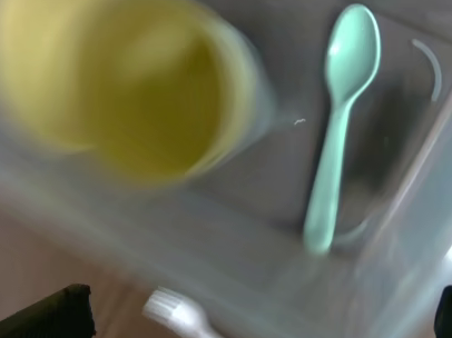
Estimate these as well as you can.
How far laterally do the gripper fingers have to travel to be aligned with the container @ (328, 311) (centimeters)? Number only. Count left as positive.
-5.5
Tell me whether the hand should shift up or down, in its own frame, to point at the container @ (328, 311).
down
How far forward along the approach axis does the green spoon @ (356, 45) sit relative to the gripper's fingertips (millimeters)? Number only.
166
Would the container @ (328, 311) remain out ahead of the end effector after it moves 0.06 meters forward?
yep
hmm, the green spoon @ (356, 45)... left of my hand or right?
right
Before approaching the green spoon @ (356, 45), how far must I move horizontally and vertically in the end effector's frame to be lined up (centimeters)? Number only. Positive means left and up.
(-6.1, 4.8)
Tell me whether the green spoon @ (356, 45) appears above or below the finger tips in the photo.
above
